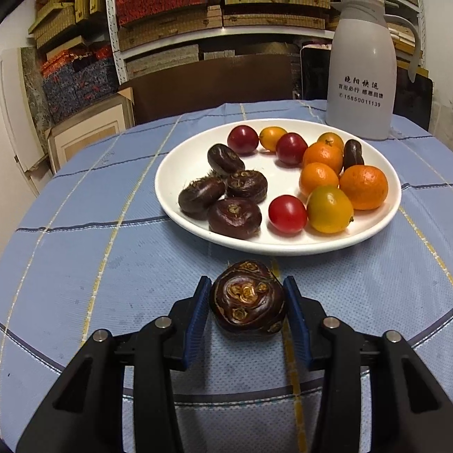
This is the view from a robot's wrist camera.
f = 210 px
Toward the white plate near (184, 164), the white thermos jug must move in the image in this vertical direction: down.
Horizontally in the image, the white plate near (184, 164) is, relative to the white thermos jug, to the left.
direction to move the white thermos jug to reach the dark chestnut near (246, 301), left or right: left
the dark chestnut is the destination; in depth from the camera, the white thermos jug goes closer
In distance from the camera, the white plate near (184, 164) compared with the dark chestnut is farther.
